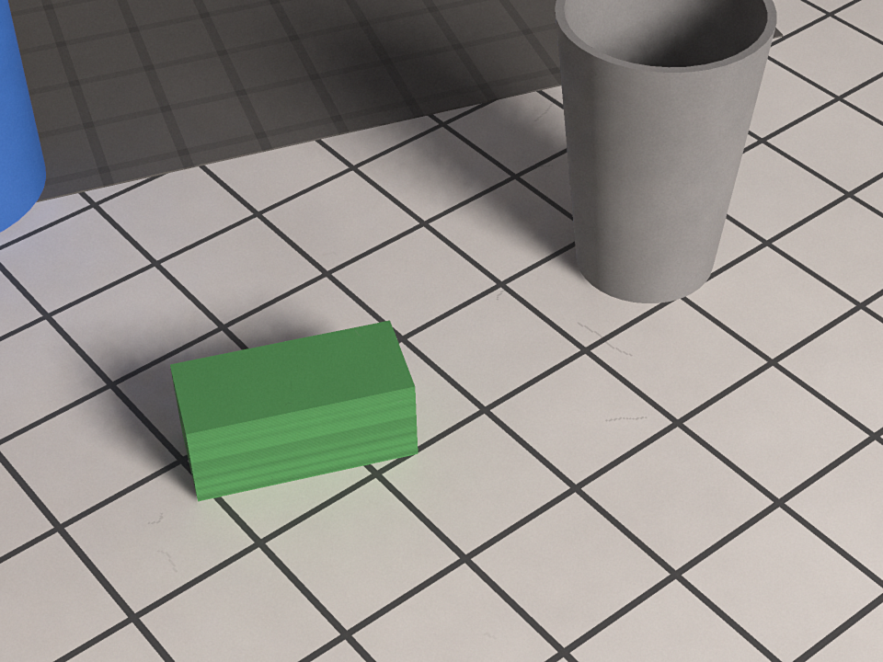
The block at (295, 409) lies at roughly 0.52 m from the camera.
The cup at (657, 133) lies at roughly 0.53 m from the camera.
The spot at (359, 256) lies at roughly 0.62 m from the camera.
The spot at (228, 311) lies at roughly 0.60 m from the camera.
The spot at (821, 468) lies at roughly 0.54 m from the camera.
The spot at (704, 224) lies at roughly 0.57 m from the camera.
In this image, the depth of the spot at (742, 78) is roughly 0.53 m.
